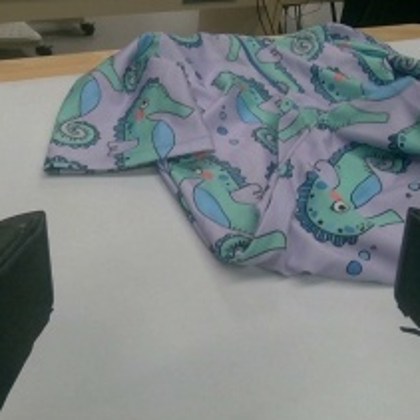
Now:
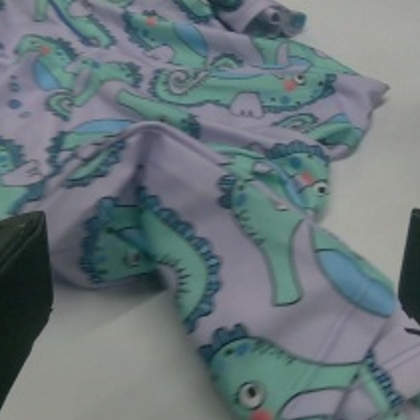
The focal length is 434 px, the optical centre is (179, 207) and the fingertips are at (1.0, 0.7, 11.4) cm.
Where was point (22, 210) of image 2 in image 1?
[259, 226]
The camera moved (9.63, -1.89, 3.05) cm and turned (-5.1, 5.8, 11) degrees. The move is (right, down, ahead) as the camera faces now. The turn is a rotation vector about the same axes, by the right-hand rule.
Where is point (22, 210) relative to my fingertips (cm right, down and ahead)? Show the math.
In image 1: (259, 226)
Lens distortion: small
Without the rotation = (259, 226) rotated by (5.1, -5.8, -11) degrees = (213, 176)
Parallax in x = 213 - 22 = 191 px
Pixels from centre = 213 - 179 = 34 px
Depth = (focal length · move right - pixels from centre · move ahead) / parallax = (434 · 9.63 - 34 · 3.05) / 191 = (4179.42 - 103.7) / 191 = 4075.72 / 191 = 21.3 cm
Right of the camera = (x - centre x) · depth / focal length = (22 - 179) · 21.3 / 434 = -7.7 cm
Down from the camera = (y - centre y) · depth / focal length = (210 - 207) · 21.3 / 434 = 0.1 cm
From the fingertips = (right, down, depth) - fingertips = (-7.7, 0.1, 21.3) - (1.0, 0.7, 11.4) = (-8.7, -0.6, 9.9) cm
Would closing now pinch that exact spot? no
